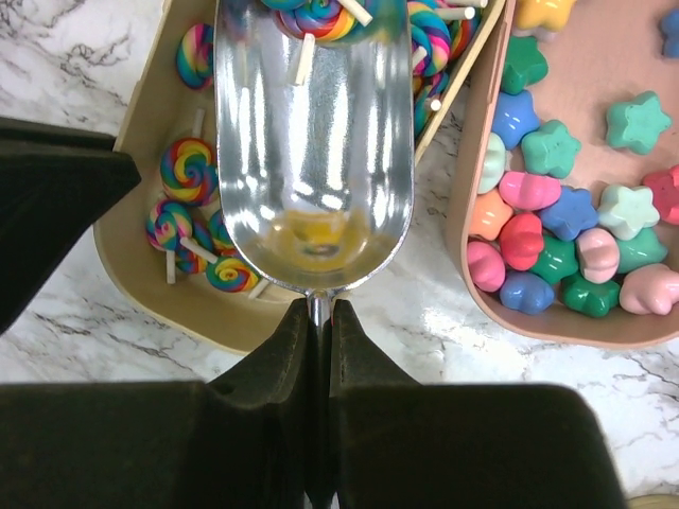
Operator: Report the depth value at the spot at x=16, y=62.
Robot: 189 millimeters.
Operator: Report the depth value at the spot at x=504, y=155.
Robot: 164 millimeters.
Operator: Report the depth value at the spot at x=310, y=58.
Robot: 132 millimeters.
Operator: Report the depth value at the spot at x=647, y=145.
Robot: 162 millimeters.
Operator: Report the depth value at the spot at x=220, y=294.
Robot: 199 millimeters.
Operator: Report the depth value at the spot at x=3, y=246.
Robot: 124 millimeters.
